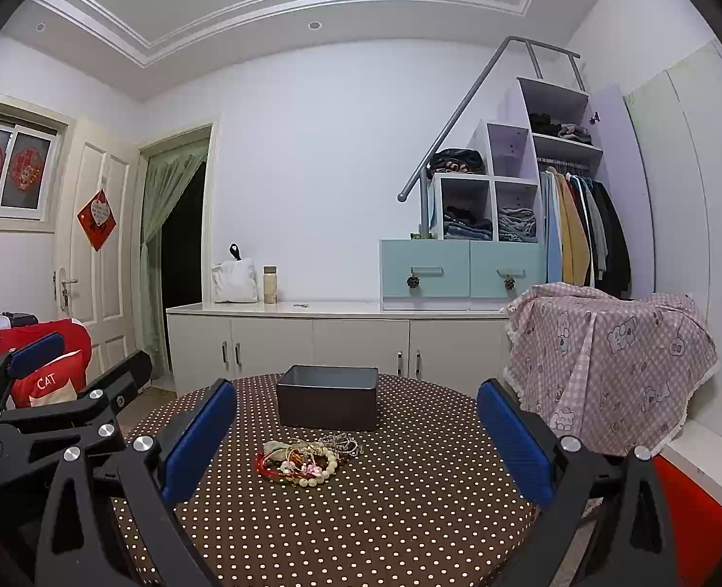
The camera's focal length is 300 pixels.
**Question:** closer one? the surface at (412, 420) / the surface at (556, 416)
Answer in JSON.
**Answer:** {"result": "surface at (412, 420)"}

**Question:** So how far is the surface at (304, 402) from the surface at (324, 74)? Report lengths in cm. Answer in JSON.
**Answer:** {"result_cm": 196.3}

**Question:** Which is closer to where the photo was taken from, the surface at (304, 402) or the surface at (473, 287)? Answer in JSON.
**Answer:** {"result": "surface at (304, 402)"}

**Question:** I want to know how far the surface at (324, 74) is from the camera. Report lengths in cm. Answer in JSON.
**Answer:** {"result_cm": 155.8}

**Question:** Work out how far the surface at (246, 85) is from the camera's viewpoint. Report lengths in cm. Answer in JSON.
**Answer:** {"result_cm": 162.8}

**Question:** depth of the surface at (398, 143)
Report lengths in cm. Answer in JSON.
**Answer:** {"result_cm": 152.4}

